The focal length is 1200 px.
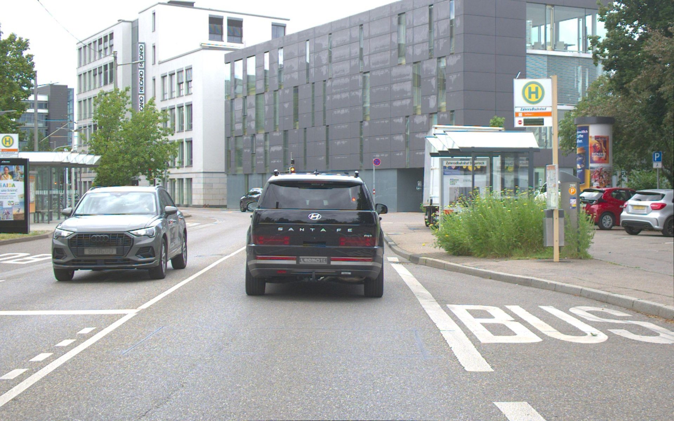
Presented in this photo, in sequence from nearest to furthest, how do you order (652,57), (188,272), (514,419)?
(514,419), (188,272), (652,57)

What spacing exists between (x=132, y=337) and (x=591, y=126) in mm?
38234

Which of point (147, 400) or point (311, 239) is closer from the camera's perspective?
point (147, 400)

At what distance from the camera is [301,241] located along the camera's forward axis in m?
15.2

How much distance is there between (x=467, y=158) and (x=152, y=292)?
15.9 metres

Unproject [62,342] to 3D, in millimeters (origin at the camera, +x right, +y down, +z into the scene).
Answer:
(-2662, 1321, 11761)

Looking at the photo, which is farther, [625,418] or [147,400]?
[147,400]

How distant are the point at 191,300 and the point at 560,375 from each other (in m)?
7.48

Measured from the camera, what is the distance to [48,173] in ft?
151

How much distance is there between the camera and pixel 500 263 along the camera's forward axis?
22.8 m

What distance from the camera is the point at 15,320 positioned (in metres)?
13.8

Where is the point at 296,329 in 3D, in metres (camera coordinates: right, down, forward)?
(-0.41, 1.30, 12.83)

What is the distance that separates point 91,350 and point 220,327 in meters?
1.98

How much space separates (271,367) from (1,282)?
10890 millimetres

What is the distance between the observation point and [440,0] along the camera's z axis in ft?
235

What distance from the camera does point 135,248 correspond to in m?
19.8

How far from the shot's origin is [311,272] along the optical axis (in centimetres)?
1522

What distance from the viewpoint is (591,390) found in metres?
8.93

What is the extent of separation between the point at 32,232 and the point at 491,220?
16.4 m

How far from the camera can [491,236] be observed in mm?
25106

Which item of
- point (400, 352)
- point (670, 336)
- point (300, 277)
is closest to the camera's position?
point (400, 352)

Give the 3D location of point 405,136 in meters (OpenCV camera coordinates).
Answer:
(4.44, -4.37, 75.86)

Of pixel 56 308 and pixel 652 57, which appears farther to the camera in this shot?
pixel 652 57
